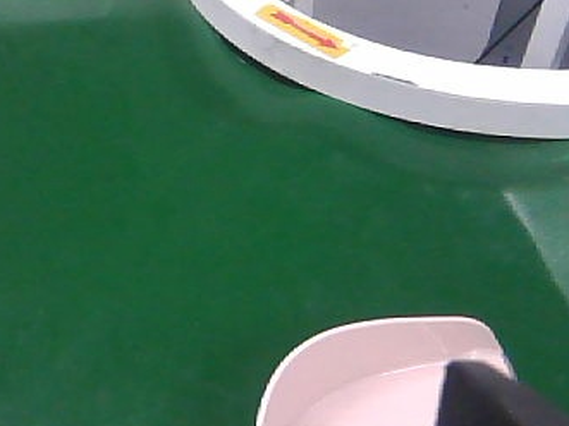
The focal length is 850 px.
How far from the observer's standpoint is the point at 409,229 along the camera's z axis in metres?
0.57

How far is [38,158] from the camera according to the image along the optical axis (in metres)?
0.59

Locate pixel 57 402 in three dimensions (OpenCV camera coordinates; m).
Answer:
(-0.124, 0.105, 0.455)

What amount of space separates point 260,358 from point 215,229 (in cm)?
10.3

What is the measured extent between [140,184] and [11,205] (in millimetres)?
89

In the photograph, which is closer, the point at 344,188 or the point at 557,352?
the point at 557,352

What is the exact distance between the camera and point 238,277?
1.734 feet

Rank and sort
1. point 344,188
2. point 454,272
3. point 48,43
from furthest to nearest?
point 48,43, point 344,188, point 454,272

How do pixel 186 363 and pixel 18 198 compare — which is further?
pixel 18 198

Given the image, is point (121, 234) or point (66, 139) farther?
point (66, 139)

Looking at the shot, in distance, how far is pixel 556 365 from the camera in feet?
1.64

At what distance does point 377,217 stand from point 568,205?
125 mm

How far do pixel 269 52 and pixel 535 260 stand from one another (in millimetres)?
249

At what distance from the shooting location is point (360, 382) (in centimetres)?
47.7

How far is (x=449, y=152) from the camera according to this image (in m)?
0.62

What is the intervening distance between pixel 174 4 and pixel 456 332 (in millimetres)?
400

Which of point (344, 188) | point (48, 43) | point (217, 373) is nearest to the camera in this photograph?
point (217, 373)

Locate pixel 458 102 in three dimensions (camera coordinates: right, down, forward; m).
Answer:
(0.118, -0.077, 0.616)

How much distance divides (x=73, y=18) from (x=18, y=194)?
217 millimetres

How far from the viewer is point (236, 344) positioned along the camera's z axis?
1.620 ft

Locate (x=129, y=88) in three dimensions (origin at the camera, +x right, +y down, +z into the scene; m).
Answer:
(-0.120, -0.097, 0.651)

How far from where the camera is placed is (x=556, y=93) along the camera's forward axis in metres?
0.62

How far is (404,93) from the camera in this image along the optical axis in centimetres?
62.2
